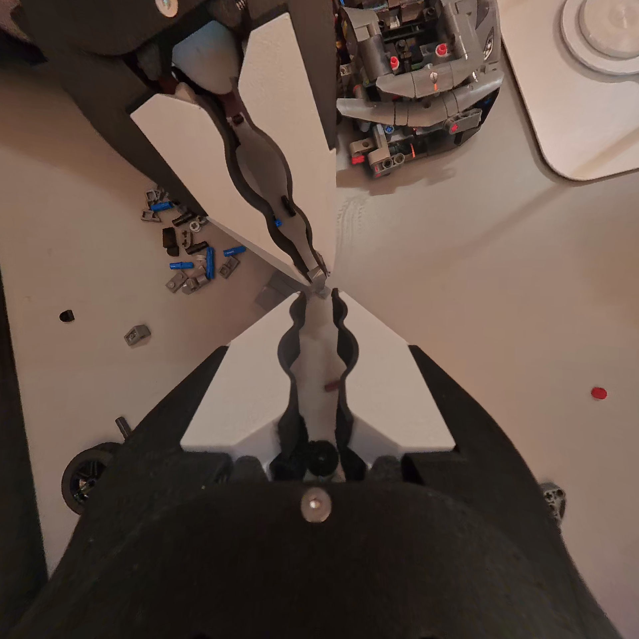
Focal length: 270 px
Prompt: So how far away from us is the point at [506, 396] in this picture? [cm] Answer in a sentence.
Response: The point at [506, 396] sits 19 centimeters from the camera.

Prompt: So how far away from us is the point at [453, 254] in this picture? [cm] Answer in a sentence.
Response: The point at [453, 254] sits 20 centimeters from the camera.

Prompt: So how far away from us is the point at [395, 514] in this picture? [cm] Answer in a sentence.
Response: The point at [395, 514] sits 5 centimeters from the camera.

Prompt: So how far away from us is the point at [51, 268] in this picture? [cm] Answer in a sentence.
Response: The point at [51, 268] sits 20 centimeters from the camera.

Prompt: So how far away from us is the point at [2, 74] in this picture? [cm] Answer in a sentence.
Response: The point at [2, 74] sits 22 centimeters from the camera.

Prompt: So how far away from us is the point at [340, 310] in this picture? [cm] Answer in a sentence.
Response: The point at [340, 310] sits 12 centimeters from the camera.

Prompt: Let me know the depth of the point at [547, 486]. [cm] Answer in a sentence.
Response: The camera sees the point at [547, 486] at a depth of 18 centimeters.

